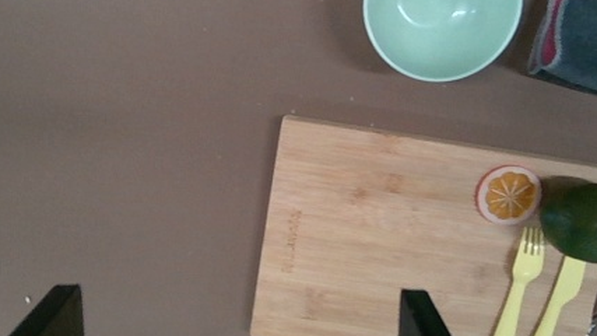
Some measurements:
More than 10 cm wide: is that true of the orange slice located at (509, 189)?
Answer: no
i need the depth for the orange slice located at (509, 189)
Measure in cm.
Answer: 48.7
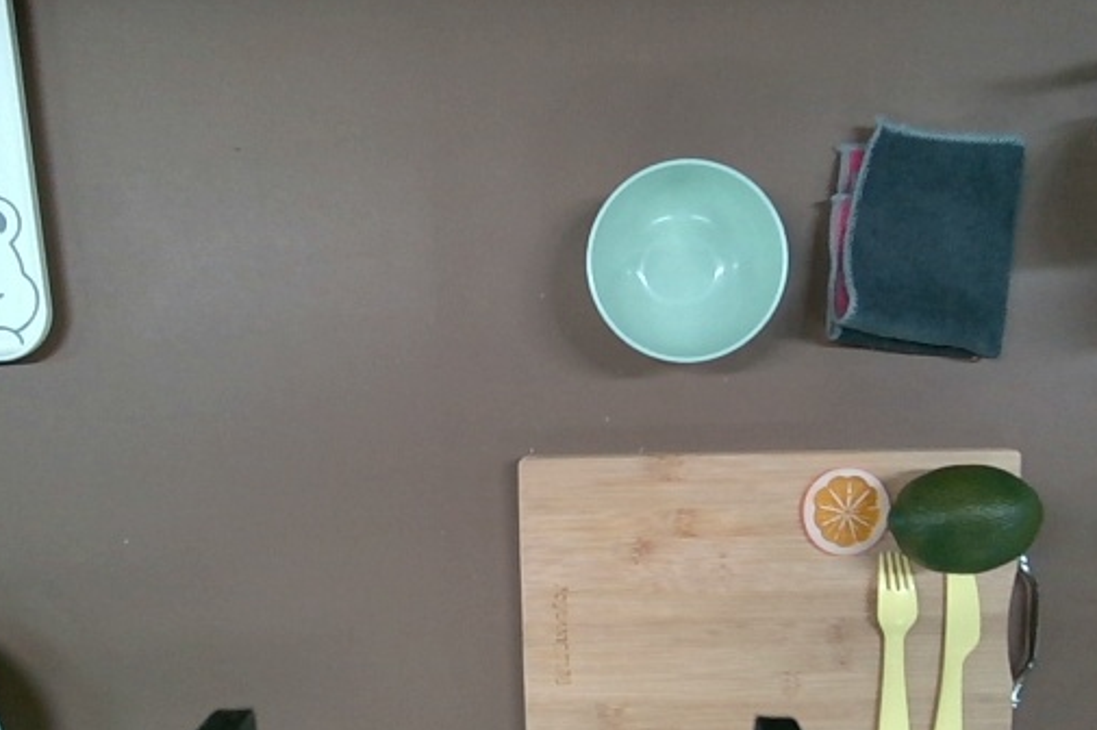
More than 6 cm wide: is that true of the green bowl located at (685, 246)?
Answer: yes
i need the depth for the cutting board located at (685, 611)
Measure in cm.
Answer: 56.2
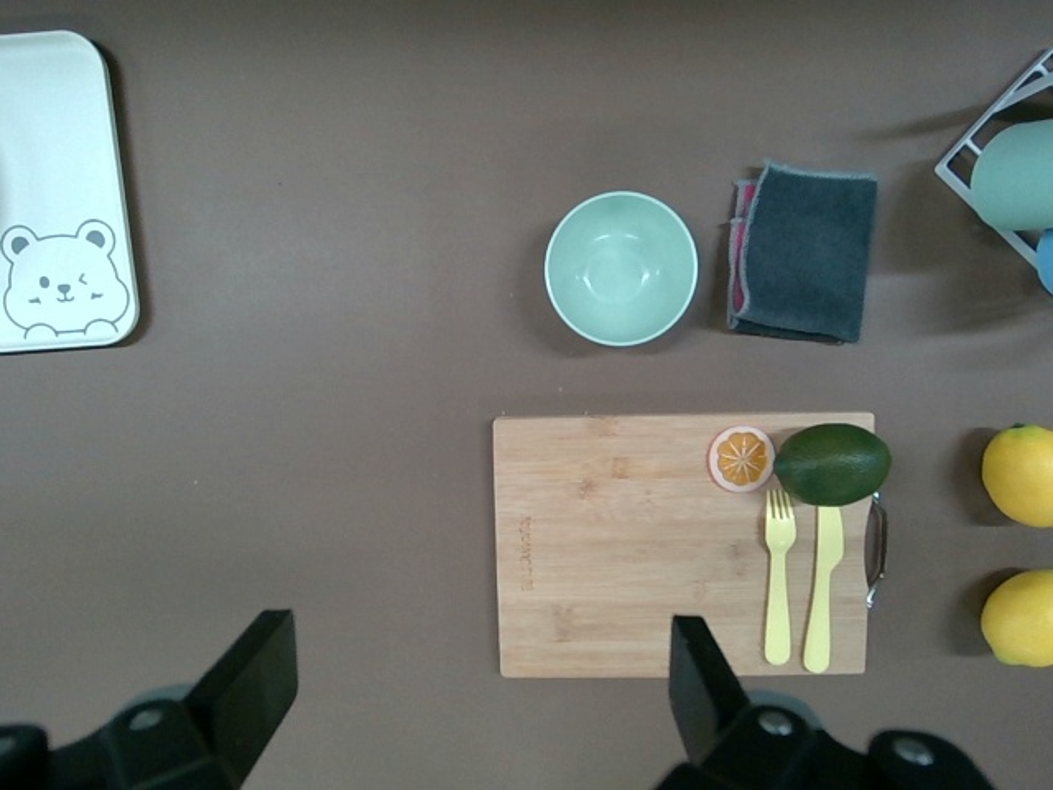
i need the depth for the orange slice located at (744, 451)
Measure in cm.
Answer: 54.5
